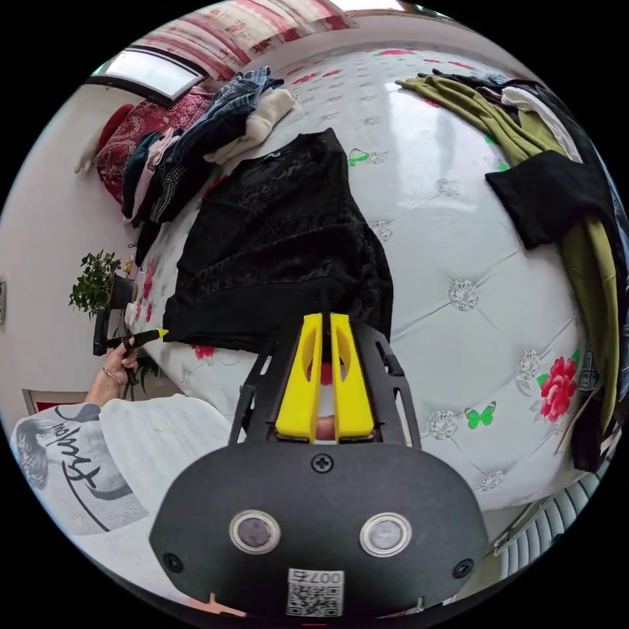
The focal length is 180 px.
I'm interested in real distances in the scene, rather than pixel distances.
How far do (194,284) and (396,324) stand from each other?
38.2cm

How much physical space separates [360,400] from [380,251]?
0.162 m

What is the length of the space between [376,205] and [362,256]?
0.252 feet

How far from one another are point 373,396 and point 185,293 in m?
0.439

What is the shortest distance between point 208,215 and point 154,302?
0.405 meters

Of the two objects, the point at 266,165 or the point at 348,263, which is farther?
the point at 266,165

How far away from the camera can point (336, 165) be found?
0.703 ft

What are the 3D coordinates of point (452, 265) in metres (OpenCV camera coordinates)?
(0.139, -0.056, 0.149)

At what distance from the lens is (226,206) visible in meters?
0.335

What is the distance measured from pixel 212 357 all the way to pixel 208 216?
13.28 inches

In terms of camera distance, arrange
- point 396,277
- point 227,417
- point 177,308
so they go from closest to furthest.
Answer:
point 396,277
point 227,417
point 177,308

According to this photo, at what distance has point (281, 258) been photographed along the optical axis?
0.794 feet

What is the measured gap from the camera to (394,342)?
0.171 metres

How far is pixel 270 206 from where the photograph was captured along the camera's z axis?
263 millimetres

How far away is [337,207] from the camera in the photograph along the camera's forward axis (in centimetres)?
20.8

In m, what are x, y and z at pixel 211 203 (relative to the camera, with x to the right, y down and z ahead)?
(-0.264, -0.299, 0.372)

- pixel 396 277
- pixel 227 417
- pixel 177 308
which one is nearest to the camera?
pixel 396 277

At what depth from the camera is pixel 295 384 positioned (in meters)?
0.074

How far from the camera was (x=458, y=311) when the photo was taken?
14.5 centimetres

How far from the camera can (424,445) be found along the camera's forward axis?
14.2cm

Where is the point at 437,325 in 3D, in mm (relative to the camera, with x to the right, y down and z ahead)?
(118, 5, 154)

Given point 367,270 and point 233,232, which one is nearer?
point 367,270

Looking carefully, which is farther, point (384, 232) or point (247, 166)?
point (247, 166)
